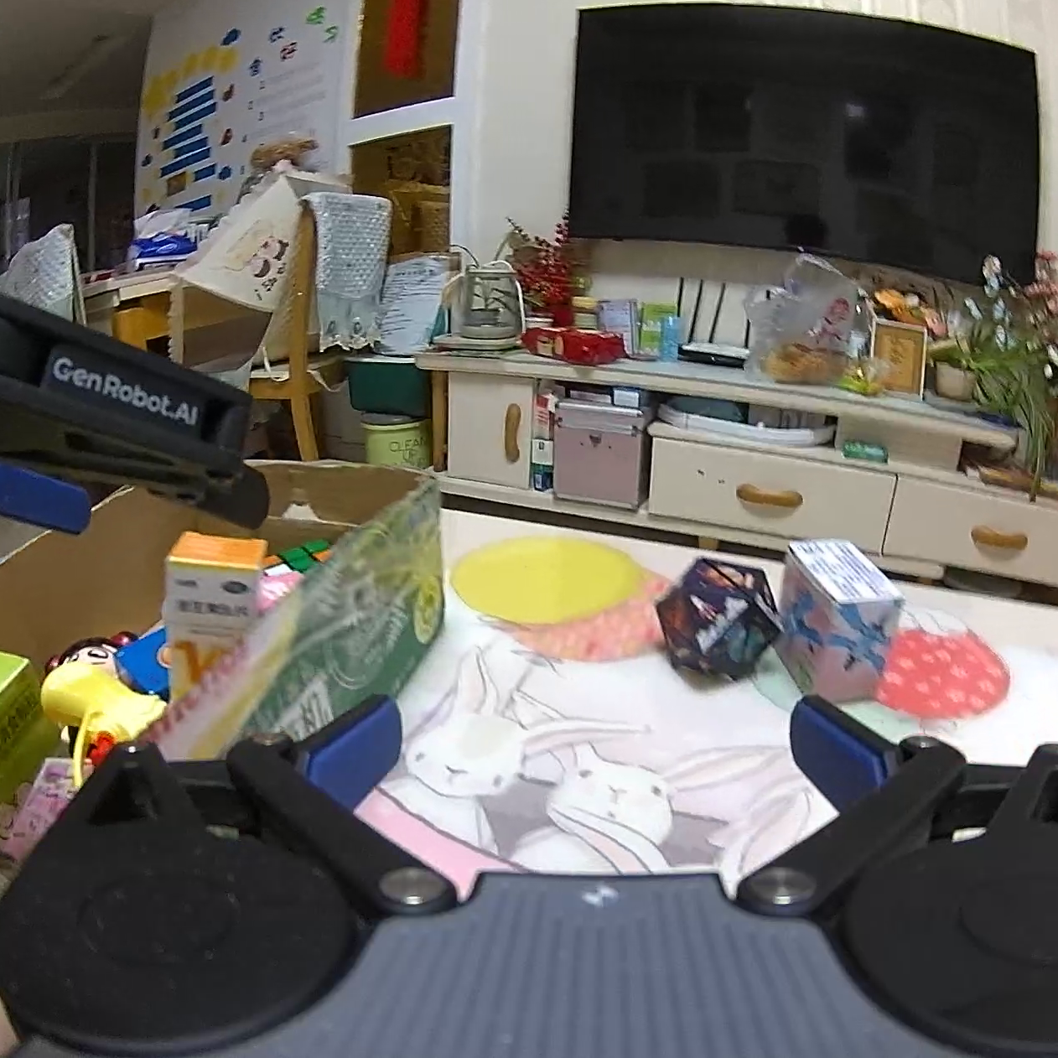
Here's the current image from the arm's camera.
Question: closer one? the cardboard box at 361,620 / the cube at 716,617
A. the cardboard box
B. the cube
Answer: A

